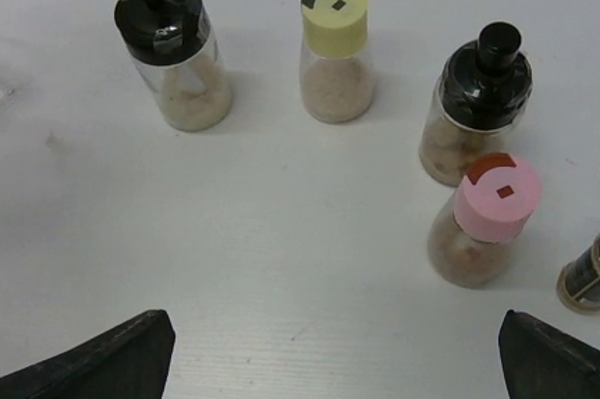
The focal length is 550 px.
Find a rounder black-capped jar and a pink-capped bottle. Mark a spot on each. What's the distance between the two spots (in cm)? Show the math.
Rounder black-capped jar: at (483, 86), depth ≈ 34.1 cm
Pink-capped bottle: at (496, 198), depth ≈ 31.9 cm
Difference across the image ≈ 7.2 cm
Depth difference = 34.1 - 31.9 = 2.2 cm
Total distance = √(difference across the image² + depth difference²) = √(7.2² + 2.2²) = 7.5 cm
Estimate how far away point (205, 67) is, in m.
0.408
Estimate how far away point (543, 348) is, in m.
0.117
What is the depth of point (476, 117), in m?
0.352
